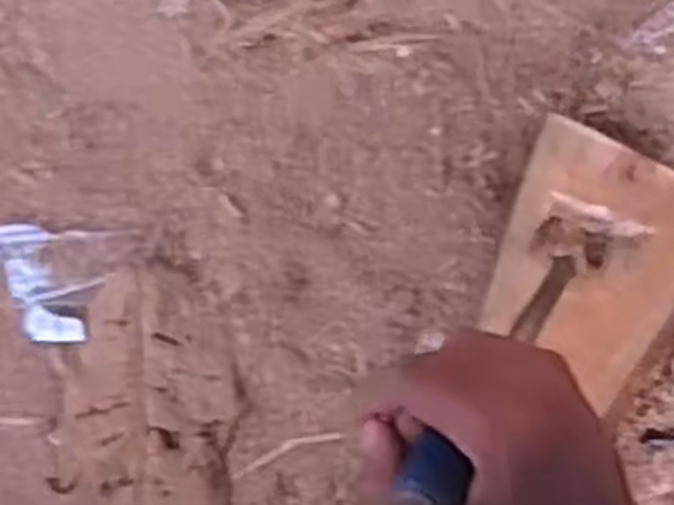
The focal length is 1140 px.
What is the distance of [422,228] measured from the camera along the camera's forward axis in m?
0.598

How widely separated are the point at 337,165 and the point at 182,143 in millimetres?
82

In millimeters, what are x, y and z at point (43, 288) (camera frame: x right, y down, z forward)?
(-148, 18, 588)

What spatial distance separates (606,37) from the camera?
1.984 feet

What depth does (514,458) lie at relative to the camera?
0.378 m

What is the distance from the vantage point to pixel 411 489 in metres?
0.388

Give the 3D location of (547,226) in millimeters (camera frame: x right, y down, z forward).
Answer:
(107, -13, 571)

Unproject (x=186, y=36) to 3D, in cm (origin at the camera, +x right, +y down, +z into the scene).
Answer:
(-7.9, -11.5, 60.9)

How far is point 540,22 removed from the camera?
0.611 m

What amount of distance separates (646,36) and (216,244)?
25.4cm

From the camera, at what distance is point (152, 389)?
580mm

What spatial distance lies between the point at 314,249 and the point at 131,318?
0.324 ft

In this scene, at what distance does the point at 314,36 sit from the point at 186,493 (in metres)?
0.242

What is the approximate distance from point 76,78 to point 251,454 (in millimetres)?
217

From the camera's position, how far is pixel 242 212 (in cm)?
59.3

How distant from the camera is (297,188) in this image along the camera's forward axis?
23.67 inches

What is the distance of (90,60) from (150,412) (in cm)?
18.8

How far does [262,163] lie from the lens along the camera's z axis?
1.973 ft
